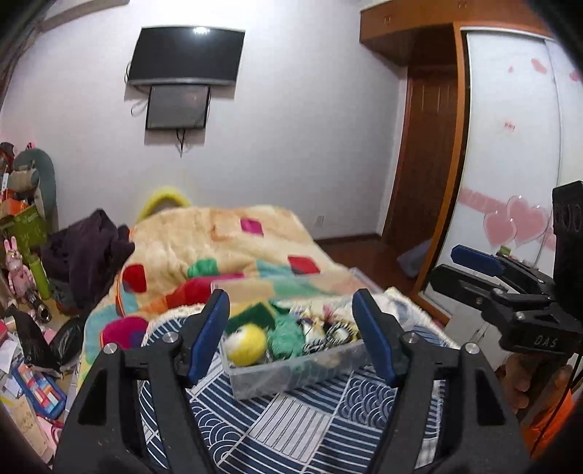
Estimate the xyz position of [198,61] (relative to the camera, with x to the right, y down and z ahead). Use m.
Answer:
(-0.594, -1.100, 1.000)

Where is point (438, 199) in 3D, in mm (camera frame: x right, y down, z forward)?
(1351, -331, 1729)

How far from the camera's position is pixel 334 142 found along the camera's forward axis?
1.783 metres

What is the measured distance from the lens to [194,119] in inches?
45.89

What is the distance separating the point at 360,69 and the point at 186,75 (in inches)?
59.57

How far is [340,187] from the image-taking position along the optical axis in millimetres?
2003

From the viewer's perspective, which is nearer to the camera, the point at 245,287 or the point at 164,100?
the point at 245,287

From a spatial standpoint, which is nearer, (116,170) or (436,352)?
(436,352)

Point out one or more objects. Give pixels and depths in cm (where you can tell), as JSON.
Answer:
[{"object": "black-and-white cord", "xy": [328, 337]}, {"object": "wooden door", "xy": [426, 164], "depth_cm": 180.3}, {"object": "patchwork blanket", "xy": [218, 248], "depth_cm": 68.1}, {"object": "blue patterned cloth", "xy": [310, 430]}, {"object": "clear plastic bin", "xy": [291, 375]}]

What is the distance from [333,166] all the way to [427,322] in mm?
1705

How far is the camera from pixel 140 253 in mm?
574

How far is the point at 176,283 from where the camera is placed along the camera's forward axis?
0.570 meters

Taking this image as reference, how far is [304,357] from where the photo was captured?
20.5 cm

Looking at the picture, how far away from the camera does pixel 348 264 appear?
1.898 metres

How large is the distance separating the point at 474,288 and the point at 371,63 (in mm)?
2355

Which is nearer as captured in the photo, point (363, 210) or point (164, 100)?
point (164, 100)

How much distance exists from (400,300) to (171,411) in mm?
484

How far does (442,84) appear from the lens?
1405 millimetres
